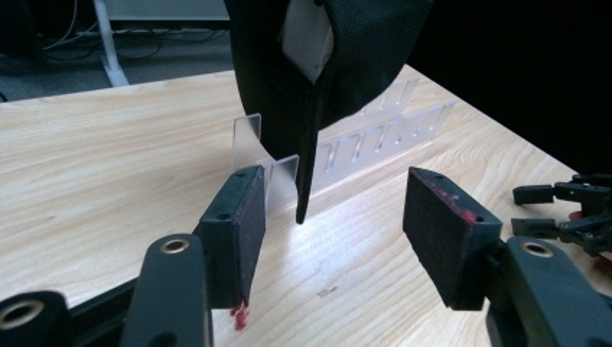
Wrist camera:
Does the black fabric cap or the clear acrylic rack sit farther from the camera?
The clear acrylic rack, it's more distant.
